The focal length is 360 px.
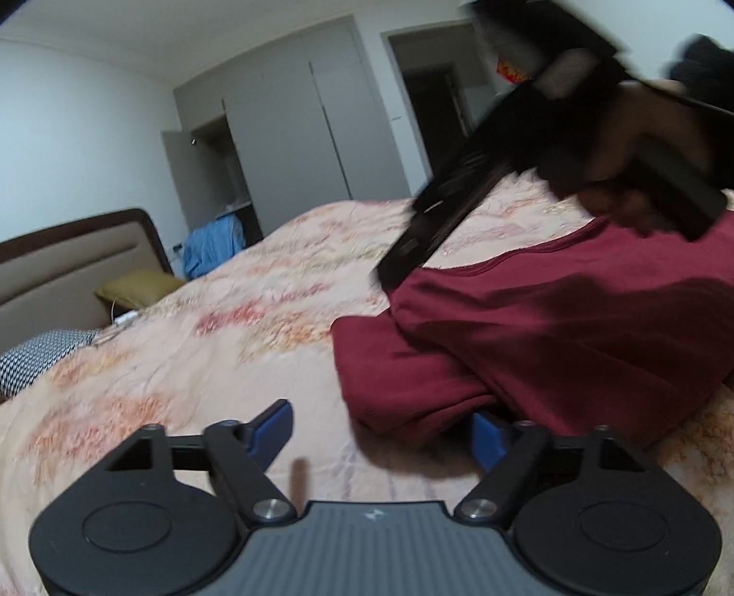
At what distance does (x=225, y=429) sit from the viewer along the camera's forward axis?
0.314 feet

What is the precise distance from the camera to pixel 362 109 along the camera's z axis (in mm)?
2672

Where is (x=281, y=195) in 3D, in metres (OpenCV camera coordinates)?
(-0.735, -0.882, 2.907)

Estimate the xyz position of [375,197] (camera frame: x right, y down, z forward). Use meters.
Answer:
(0.066, -0.842, 2.885)

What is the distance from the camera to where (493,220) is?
0.644 meters

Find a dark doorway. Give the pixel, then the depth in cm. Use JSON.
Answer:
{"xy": [434, 114], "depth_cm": 403.2}

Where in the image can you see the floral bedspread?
(229, 343)

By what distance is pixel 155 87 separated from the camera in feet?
7.774

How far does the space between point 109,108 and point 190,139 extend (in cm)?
107.2

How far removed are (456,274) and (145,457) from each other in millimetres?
301

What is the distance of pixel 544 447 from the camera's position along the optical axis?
7.9 cm

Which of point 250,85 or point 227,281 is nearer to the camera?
point 227,281

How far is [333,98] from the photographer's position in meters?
2.651

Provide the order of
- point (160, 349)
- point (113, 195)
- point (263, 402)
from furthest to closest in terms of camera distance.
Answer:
point (113, 195), point (160, 349), point (263, 402)

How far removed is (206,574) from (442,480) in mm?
117

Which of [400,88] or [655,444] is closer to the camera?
[655,444]

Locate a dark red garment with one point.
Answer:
(553,333)

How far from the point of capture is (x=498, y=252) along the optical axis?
1.445ft

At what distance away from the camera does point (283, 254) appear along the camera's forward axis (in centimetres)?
105.5

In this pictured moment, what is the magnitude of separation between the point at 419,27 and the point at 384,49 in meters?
0.383

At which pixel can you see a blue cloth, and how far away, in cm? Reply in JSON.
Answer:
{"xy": [214, 243], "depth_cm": 249.4}
